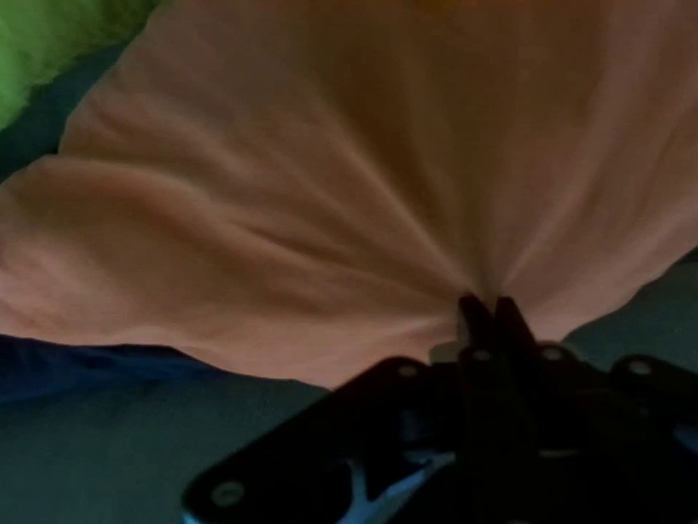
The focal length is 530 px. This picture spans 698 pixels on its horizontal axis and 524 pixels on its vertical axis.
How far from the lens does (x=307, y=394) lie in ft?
1.642

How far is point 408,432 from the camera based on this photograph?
120mm

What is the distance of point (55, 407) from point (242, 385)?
19.5cm

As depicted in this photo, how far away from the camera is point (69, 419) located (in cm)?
54.4

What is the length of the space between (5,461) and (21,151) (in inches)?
11.61

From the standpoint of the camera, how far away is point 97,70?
1.598 ft

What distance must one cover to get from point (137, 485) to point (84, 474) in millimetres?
57

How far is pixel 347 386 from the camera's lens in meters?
0.116

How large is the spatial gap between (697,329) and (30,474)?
0.625 m

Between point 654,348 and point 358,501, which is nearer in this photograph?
point 358,501

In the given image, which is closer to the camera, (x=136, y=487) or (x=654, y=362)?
(x=654, y=362)

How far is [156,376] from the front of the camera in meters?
0.519

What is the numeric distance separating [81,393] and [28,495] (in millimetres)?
97

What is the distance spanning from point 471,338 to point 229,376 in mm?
426

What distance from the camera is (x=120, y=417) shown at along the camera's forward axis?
0.530 m

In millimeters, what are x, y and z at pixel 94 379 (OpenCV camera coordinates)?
(-231, 107, 508)

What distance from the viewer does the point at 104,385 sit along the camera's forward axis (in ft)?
1.730

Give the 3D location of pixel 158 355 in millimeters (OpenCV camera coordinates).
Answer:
(-163, 81, 475)

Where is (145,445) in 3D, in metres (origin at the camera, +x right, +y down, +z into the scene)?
(-0.186, 0.168, 0.506)

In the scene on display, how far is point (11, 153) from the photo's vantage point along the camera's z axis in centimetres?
54.5
